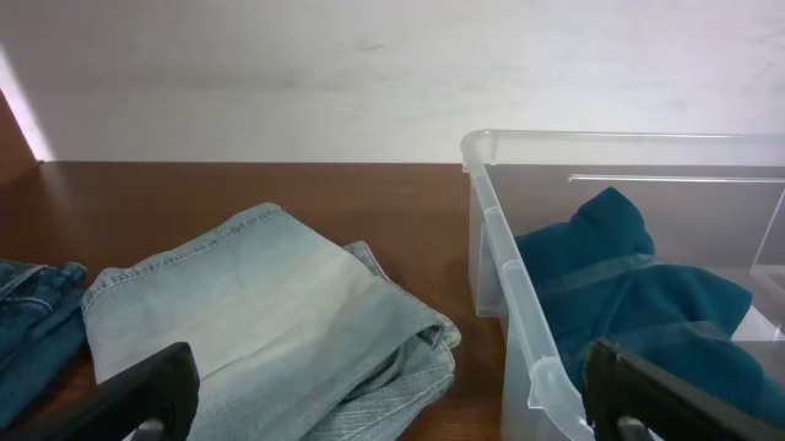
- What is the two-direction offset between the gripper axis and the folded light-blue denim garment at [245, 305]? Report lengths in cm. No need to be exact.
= left by 12, down by 12
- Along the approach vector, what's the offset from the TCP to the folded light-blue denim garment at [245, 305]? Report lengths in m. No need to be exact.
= 0.18
